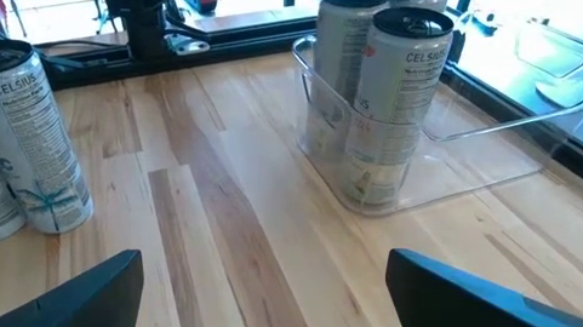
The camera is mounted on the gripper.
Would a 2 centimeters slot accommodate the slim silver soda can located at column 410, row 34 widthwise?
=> no
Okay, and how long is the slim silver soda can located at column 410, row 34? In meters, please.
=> about 0.159 meters
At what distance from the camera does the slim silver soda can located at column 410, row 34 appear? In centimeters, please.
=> about 26.1 centimeters
